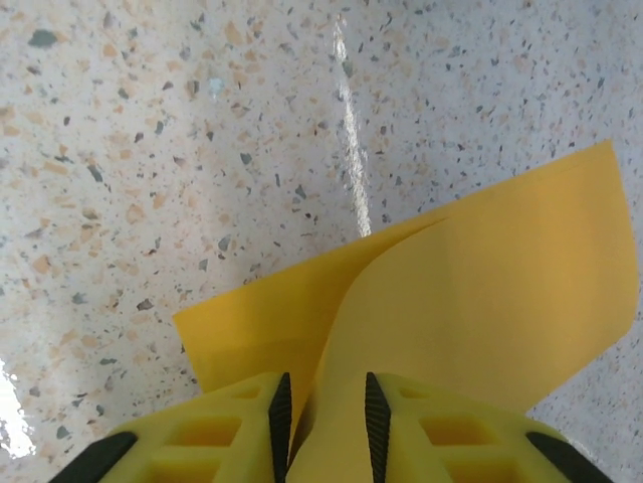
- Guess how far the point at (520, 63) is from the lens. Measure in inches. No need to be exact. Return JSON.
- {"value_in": 6}
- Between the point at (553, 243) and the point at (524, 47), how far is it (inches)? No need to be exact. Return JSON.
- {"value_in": 3}
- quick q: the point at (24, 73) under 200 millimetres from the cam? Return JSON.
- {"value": true}
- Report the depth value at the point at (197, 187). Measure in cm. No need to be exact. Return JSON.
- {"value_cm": 10}
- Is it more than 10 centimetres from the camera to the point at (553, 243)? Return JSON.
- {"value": true}
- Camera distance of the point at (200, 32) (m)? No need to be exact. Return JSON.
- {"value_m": 0.09}
